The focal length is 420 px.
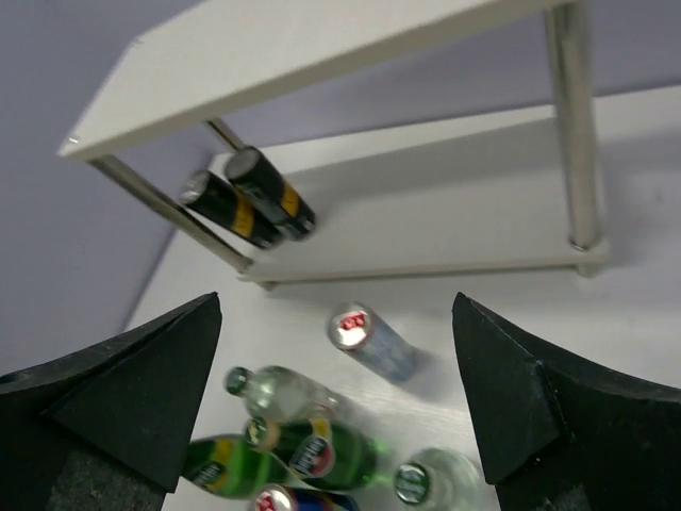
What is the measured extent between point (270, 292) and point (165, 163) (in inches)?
17.24

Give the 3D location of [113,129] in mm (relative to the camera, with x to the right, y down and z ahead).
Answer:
(-228, -120, 401)

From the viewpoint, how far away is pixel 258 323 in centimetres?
66.2

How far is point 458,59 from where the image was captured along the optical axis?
583 millimetres

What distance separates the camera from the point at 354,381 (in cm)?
53.2

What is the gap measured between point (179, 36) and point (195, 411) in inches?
17.63

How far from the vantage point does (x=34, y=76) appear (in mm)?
698

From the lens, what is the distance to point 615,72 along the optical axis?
1.753 feet

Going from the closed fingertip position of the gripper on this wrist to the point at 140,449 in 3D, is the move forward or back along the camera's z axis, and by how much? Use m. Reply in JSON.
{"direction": "back", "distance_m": 0.055}

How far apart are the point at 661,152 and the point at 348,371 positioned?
463mm

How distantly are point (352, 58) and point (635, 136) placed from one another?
1.418 ft

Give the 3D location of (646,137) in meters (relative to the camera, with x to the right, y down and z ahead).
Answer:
(0.364, -0.141, 0.506)

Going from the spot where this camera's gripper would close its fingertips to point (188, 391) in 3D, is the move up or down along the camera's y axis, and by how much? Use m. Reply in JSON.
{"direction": "down", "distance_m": 0.022}

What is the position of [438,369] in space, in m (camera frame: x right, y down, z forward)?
(0.105, 0.137, 0.488)

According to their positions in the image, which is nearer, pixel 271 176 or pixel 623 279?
pixel 623 279

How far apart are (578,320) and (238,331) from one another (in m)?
0.484

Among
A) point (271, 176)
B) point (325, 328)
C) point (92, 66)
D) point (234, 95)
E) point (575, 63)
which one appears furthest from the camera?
point (92, 66)

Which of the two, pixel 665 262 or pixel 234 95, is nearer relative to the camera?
pixel 234 95

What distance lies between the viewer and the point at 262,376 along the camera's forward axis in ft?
1.406

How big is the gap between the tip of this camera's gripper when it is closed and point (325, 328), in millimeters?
457

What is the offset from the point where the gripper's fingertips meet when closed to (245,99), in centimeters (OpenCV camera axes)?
(-7.3, -13.4, 16.5)

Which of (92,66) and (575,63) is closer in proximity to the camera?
(575,63)

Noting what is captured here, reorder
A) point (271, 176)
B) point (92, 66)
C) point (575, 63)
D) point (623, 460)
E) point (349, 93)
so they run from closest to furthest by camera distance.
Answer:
point (623, 460), point (575, 63), point (271, 176), point (349, 93), point (92, 66)

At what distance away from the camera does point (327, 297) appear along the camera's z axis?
62.1 centimetres

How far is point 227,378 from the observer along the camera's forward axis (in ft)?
1.341

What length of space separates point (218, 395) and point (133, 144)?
39.5 centimetres

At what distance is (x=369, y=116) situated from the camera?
0.736m
